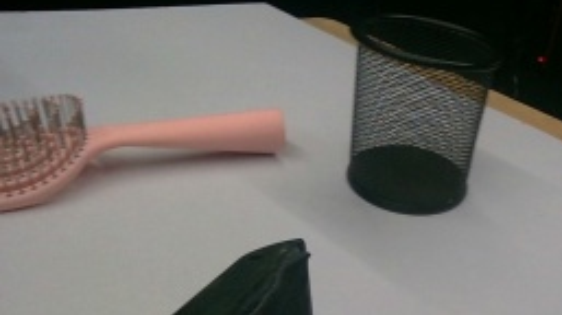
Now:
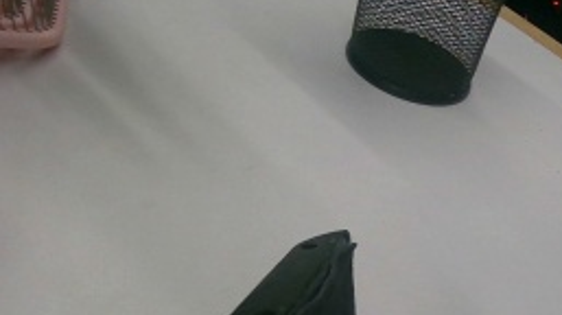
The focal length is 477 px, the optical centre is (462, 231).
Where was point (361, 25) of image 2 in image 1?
[357, 149]
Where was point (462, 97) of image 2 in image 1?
[460, 199]
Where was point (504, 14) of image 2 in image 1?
[491, 101]
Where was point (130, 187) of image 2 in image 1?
out of view
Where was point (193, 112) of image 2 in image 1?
[214, 272]
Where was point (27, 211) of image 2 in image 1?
out of view
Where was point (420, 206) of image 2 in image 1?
out of view
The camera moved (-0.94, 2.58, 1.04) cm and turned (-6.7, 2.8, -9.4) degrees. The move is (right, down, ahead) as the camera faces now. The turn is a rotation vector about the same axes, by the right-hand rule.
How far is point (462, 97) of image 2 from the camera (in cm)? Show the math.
Match in image 1: (460, 199)
Lens distortion: small
Corrected for the turn = (460, 199) rotated by (6.7, -2.8, 9.4) degrees = (447, 141)
Disparity in y = 141 - 97 = 44 px
Pixels from centre = 141 - 231 = -90 px
Depth = (focal length · move down - pixels from centre · move ahead) / disparity = (477 · 2.58 - (-90) · 1.04) / 44 = (1230.66 - (-93.6)) / 44 = 1324.26 / 44 = 30.1 cm
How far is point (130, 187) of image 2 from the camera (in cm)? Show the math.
Match in image 1: out of view, so can't triangulate
Depth by eye ≈ 17.2 cm
